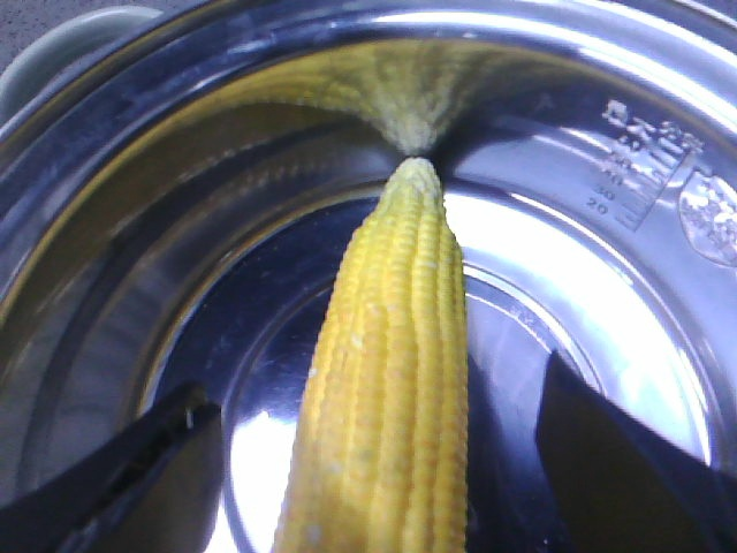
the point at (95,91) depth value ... 16 centimeters.
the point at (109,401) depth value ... 18 centimeters.
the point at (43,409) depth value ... 16 centimeters.
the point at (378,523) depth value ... 10 centimeters.
